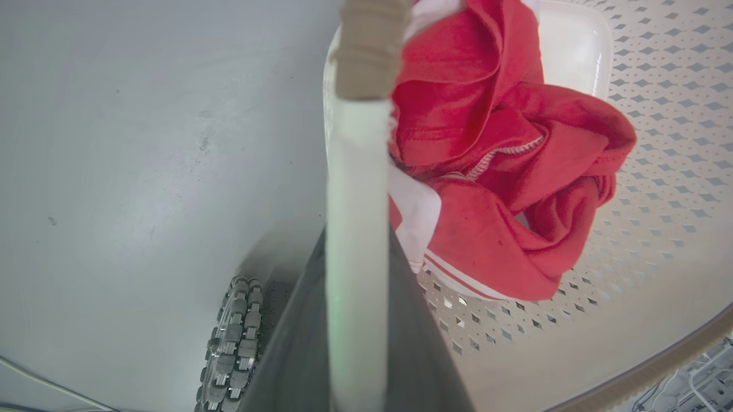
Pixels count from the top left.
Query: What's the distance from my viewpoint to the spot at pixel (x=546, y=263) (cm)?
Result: 16.2
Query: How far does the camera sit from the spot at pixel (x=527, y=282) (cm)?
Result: 16.0
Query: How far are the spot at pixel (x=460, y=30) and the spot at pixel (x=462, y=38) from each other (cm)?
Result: 0.5
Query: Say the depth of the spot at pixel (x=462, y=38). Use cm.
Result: 14.5
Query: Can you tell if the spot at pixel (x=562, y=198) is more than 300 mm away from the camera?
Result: No
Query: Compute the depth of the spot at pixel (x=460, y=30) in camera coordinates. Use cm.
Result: 14.5
